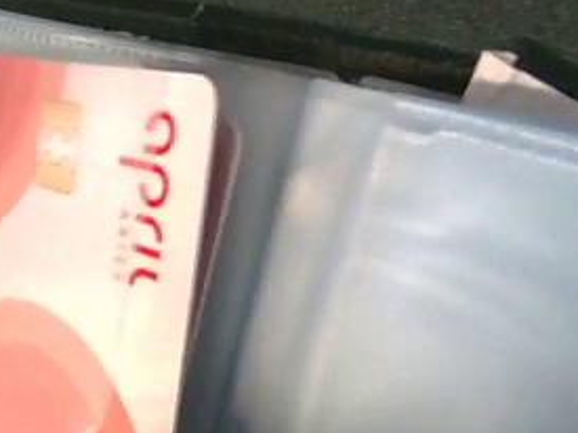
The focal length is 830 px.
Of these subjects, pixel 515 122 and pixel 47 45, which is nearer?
pixel 515 122

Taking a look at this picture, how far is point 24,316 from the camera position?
106 millimetres

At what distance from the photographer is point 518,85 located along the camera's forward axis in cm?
8.0

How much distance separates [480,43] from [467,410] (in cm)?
3.5

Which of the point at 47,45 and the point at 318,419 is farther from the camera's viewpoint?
the point at 47,45

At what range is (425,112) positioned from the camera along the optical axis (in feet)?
0.258

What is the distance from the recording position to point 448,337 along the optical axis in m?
0.075

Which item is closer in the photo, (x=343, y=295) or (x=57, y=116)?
(x=343, y=295)

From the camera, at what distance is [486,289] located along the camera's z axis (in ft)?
0.242

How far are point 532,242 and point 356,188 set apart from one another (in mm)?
16

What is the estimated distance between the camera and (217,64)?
9.3 centimetres

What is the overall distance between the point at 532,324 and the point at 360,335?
1.5cm

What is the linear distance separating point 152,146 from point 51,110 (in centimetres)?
2.0

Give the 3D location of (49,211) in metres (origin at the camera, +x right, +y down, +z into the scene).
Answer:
(-0.031, -0.001, 0.102)

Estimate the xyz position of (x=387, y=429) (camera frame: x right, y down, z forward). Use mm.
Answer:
(9, 20, 78)

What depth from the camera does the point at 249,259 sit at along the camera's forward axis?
3.42 inches

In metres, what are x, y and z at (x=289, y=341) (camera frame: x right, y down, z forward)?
(0.000, 0.013, 0.084)

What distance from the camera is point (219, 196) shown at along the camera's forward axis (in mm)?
89

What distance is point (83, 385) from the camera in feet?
0.323

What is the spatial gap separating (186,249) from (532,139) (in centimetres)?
3.6

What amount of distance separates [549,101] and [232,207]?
32 mm
